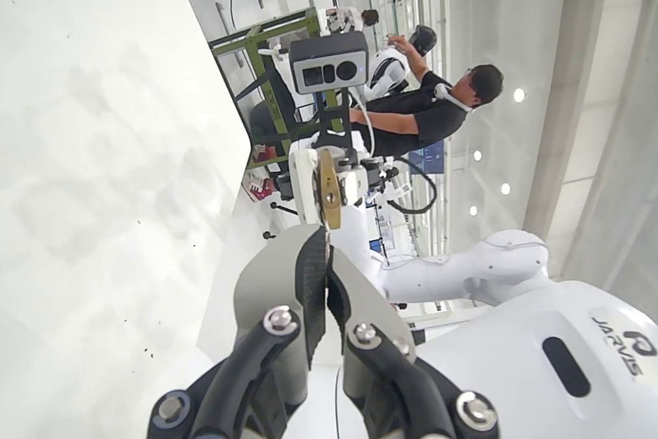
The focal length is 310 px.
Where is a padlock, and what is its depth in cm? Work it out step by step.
Location: (329, 196)
Opposite edges: (326, 148), (334, 229)
Size in the image = sqrt((334 - 326)^2 + (229 - 148)^2) = 81 px
True size: about 5.5 cm
Distance from the camera = focal length * true size / size in the image = 310 * 5.5 / 81 = 21.0 cm
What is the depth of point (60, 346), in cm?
20.4
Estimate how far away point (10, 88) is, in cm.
19.8
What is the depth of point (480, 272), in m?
0.54
